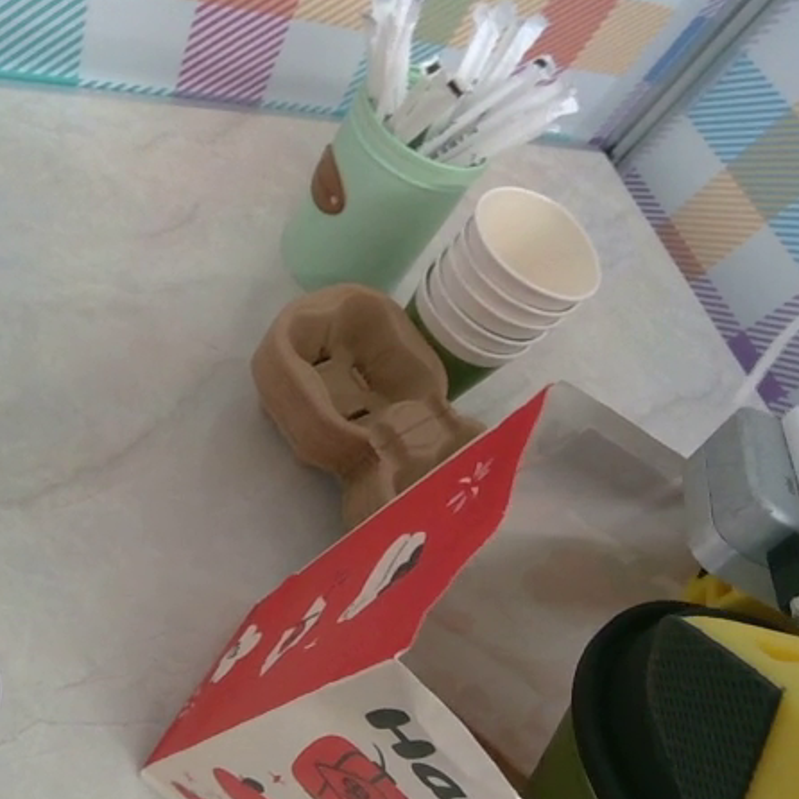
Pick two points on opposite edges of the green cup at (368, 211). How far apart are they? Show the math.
Actual size ≈ 9.8 cm
Opposite edges: (312, 178), (426, 246)
Apparent size = √((426 − 312)² + (246 − 178)²) = 133 px
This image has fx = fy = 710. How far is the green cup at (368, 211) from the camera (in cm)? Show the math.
Distance from the camera = focal length × actual size ÷ apparent size = 710 × 9.8 ÷ 133 = 52.3 cm
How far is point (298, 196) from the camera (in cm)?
62.1
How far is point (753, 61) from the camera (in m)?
0.791
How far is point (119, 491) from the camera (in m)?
0.424
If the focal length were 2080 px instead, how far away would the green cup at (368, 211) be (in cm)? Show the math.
Distance from the camera = focal length × actual size ÷ apparent size = 2080 × 9.8 ÷ 133 = 153.3 cm
